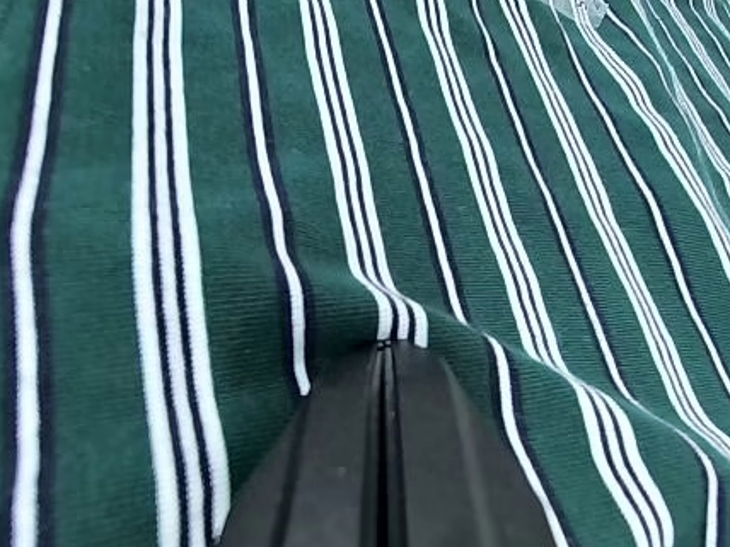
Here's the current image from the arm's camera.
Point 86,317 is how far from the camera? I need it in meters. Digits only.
0.095
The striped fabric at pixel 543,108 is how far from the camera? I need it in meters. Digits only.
0.176
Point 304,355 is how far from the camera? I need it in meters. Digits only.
0.100
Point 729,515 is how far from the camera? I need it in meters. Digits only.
0.111
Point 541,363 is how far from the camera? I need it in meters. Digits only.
0.115
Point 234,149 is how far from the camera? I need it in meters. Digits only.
0.121
